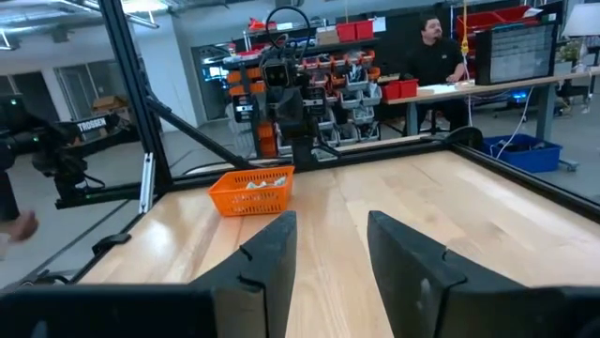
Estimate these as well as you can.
Operator: Could you estimate how far the surface at 360,136 is from the camera?
Robot: 2.35 m
Operator: For this image, is the camera closer to the surface at 142,203 or not, when compared with the surface at 521,166? Answer yes or no.
Robot: Yes
Operator: Is the surface at 46,236 at less than 5.2 m from the camera? Answer yes or no.
Robot: Yes
Operator: Could you estimate how far the surface at 251,245 is from the camera?
Robot: 0.08 m
Operator: camera to the surface at 376,93 distance pls
Robot: 2.26 m
Operator: I'm wondering how far the surface at 521,166 is from the surface at 360,136.
Robot: 1.41 m
